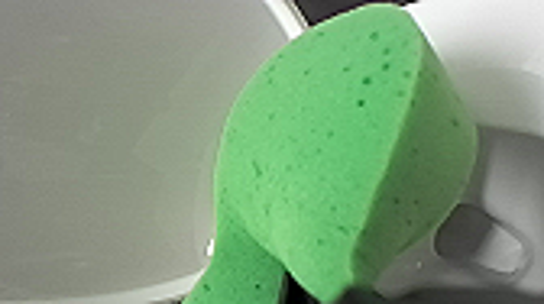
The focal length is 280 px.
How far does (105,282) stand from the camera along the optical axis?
0.274 meters

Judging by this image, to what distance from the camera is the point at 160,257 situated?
29.5 centimetres

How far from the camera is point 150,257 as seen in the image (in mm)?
290

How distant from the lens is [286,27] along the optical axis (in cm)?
26.2

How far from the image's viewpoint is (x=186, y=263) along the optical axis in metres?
0.308

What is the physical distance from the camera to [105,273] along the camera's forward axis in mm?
275

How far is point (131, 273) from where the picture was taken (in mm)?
284

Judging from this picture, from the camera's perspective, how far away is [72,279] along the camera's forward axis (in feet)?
0.857
